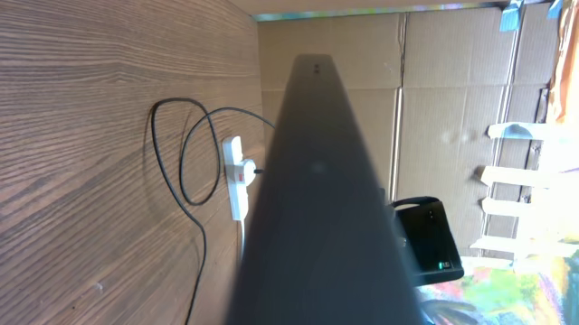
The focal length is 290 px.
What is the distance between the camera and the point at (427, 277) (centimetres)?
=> about 24.7 cm
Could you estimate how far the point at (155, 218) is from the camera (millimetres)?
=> about 418 mm
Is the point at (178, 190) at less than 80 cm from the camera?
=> yes
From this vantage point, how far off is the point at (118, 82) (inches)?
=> about 13.7 in
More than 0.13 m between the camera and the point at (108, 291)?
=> yes
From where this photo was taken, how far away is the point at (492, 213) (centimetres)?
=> about 97.6 cm
